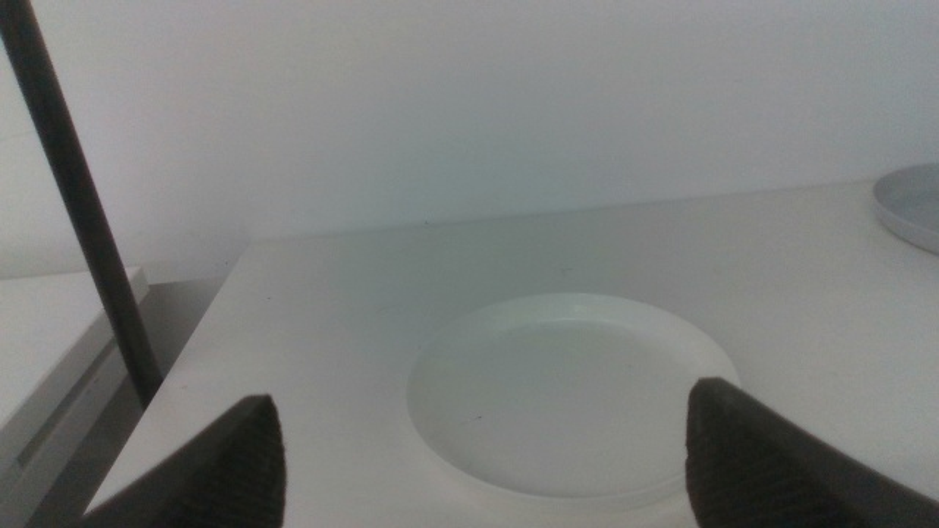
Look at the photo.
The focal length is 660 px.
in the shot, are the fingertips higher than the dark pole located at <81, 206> no
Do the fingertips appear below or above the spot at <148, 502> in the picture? above
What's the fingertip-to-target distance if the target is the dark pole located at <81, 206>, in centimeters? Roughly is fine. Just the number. 38
